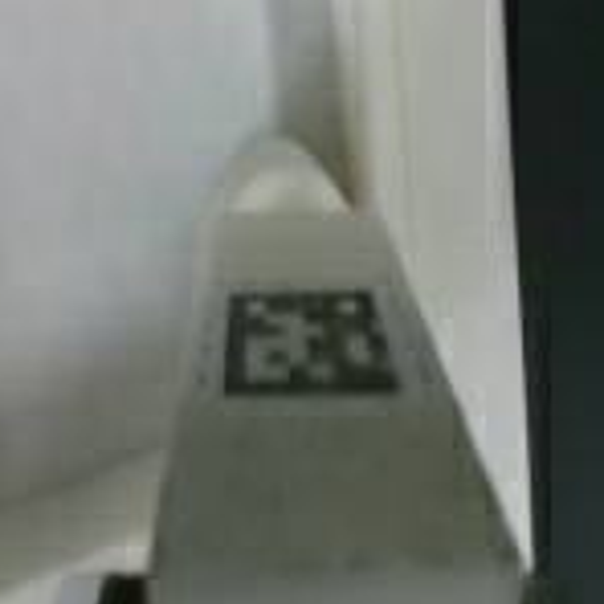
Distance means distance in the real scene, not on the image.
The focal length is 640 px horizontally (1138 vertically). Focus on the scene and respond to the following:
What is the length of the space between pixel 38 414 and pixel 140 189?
0.039 metres

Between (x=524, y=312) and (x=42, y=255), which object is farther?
(x=524, y=312)

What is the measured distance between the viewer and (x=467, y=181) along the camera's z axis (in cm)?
13.0

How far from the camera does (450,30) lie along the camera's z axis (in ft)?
0.409

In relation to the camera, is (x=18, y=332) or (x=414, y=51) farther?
(x=18, y=332)

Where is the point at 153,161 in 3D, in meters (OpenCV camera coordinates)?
(-0.034, -0.018, 0.144)

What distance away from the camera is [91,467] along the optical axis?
0.152 m

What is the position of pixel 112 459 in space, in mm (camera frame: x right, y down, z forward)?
(-45, 21, 152)

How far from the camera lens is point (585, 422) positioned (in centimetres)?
17.2

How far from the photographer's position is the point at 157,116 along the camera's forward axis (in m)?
0.142

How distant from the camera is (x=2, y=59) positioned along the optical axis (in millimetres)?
136

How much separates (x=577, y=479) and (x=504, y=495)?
1.68 inches

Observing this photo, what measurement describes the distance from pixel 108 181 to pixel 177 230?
0.017 metres

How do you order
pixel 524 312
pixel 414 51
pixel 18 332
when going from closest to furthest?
1. pixel 414 51
2. pixel 18 332
3. pixel 524 312

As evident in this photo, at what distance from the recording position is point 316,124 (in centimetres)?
14.9

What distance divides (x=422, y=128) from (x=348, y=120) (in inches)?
0.88

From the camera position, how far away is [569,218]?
16.3cm
